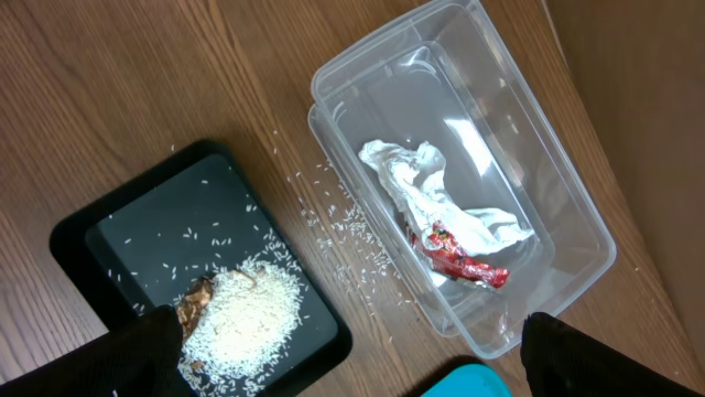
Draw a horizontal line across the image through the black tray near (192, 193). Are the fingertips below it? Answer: Yes.
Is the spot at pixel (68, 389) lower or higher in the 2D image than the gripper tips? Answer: Lower.
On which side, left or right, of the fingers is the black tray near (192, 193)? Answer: Left.
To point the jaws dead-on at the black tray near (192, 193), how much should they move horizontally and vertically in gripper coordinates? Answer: 17.4 cm to the left / 9.0 cm down.
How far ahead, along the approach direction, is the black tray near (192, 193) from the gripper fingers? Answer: 27.5 cm.
